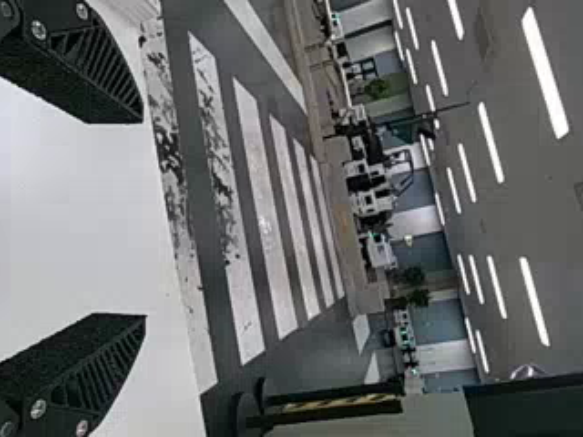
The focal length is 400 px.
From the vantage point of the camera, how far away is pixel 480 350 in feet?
38.426

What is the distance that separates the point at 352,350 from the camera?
592.8cm

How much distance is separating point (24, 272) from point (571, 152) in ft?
14.272

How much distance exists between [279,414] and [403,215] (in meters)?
13.626

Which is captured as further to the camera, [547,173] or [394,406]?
[547,173]

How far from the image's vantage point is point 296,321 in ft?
11.886

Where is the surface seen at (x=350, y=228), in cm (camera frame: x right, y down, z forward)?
(114.1, 19.2, 768.5)

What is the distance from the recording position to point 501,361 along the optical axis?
889.5 cm

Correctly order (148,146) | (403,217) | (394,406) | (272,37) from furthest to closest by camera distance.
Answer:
(403,217) > (272,37) > (394,406) > (148,146)

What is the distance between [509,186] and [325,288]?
122.33 inches

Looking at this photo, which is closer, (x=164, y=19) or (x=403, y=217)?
(x=164, y=19)

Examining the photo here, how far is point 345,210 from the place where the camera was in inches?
302.10

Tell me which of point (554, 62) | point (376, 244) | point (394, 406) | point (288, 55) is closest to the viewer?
point (394, 406)

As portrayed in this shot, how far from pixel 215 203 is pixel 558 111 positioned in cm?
325.5

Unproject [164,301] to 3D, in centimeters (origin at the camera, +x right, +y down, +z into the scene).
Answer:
(-17.7, 11.6, 55.1)

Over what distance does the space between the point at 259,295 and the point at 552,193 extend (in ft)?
11.163

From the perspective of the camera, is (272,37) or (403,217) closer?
(272,37)

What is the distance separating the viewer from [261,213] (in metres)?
3.345

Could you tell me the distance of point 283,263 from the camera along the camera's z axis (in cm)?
364.4

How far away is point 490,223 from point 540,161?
316.9 cm

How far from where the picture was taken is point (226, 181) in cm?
280.5

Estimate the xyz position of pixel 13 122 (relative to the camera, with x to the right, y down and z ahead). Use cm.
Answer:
(-27.4, -9.5, 38.4)

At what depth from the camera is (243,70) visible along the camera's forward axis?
3.735 meters
